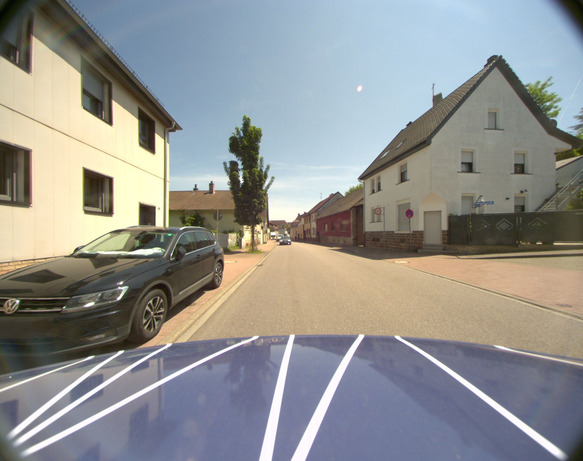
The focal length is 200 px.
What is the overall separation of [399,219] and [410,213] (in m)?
2.16

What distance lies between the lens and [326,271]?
861 centimetres

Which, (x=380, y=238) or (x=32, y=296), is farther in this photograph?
(x=380, y=238)

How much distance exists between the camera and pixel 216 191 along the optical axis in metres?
24.3

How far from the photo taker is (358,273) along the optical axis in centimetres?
816

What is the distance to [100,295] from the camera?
2.34 meters

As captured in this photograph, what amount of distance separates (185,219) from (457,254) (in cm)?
2205

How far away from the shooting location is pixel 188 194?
77.9 ft

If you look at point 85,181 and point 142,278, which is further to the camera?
point 85,181

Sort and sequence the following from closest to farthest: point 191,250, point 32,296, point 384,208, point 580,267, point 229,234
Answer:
1. point 32,296
2. point 191,250
3. point 580,267
4. point 384,208
5. point 229,234

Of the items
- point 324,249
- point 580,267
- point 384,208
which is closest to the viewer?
point 580,267

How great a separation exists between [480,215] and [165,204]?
1671 cm

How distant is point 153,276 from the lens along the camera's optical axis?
3046mm

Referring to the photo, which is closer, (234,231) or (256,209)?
(256,209)

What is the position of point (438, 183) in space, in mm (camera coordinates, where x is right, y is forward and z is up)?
(8920, 12506, 2991)

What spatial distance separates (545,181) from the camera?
13.4m

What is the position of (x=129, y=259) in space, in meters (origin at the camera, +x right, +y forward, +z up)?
(-2.88, 3.62, -0.46)

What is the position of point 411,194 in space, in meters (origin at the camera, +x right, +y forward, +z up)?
(8.36, 14.45, 2.67)

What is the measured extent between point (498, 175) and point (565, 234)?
5.03m

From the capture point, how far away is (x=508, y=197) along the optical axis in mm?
13099

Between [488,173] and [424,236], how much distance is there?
17.9 ft

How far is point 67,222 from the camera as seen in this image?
489cm

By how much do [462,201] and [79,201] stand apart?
1772 cm
